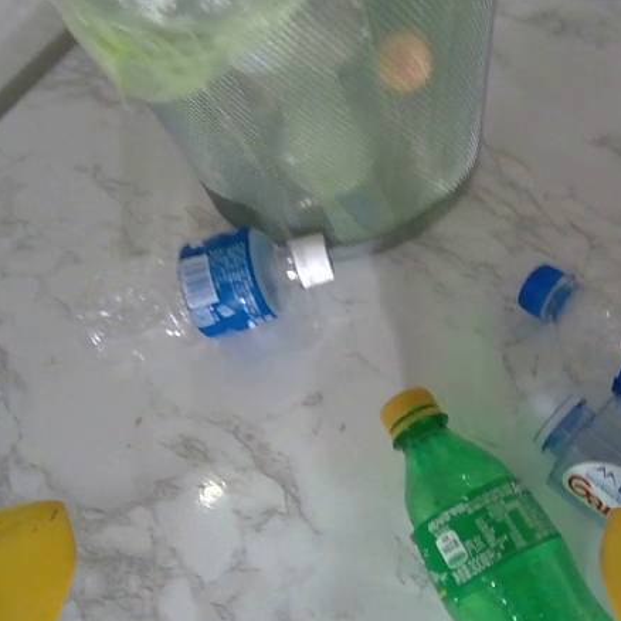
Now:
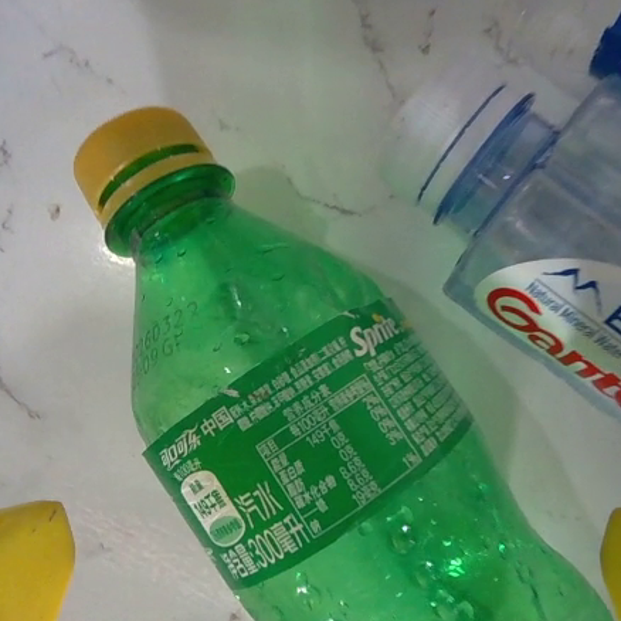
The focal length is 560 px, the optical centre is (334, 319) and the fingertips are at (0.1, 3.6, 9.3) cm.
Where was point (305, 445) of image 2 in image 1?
[495, 522]
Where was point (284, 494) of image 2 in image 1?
[487, 540]
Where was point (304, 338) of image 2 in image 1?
[494, 480]
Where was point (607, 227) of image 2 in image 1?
[616, 452]
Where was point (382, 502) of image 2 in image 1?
[526, 549]
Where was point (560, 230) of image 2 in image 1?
[597, 452]
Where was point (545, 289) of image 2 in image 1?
[592, 475]
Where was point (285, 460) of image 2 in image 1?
[487, 527]
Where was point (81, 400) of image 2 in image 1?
[344, 526]
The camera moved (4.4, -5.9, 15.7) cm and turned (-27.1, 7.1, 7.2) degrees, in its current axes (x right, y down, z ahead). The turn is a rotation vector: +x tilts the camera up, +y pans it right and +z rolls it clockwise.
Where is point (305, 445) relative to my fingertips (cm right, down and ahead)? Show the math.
Match in image 1: (495, 522)
Lens distortion: small
Corrected for the turn = (495, 522) rotated by (27.1, -7.1, -7.2) degrees = (422, 231)
Parallax in y = 231 − 445 = -214 px
Pixels from centre = 231 − 319 = -88 px
Depth = (focal length × move down − pixels from centre × move ahead) ÷ parallax = (560 × (-5.9) − (-88) × 15.7) ÷ (-214) = (-3304 − (-1381.6)) ÷ (-214) = -1922.4 ÷ (-214) = 9.0 cm
Right of the camera = (x − centre x) × depth ÷ focal length = (305 − 334) × 9.0 ÷ 560 = -0.5 cm
Down from the camera = (y − centre y) × depth ÷ focal length = (445 − 319) × 9.0 ÷ 560 = 2.0 cm
From the fingertips = (right, down, depth) − fingertips = (-0.5, 2.0, 9.0) − (0.1, 3.6, 9.3) = (-0.6, -1.6, -0.3) cm
Would closing now pinch that exact spot? maybe
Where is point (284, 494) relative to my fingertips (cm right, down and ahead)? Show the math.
Match in image 1: (487, 540)
Lens distortion: small
Corrected for the turn = (487, 540) rotated by (27.1, -7.1, -7.2) degrees = (415, 248)
Parallax in y = 248 − 494 = -246 px
Pixels from centre = 248 − 319 = -71 px
Depth = (focal length × move down − pixels from centre × move ahead) ÷ parallax = (560 × (-5.9) − (-71) × 15.7) ÷ (-246) = (-3304 − (-1114.7)) ÷ (-246) = -2189.3 ÷ (-246) = 8.9 cm
Right of the camera = (x − centre x) × depth ÷ focal length = (284 − 334) × 8.9 ÷ 560 = -0.8 cm
Down from the camera = (y − centre y) × depth ÷ focal length = (494 − 319) × 8.9 ÷ 560 = 2.8 cm
From the fingertips = (right, down, depth) − fingertips = (-0.8, 2.8, 8.9) − (0.1, 3.6, 9.3) = (-0.9, -0.8, -0.4) cm
Would closing now pinch that exact spot? yes
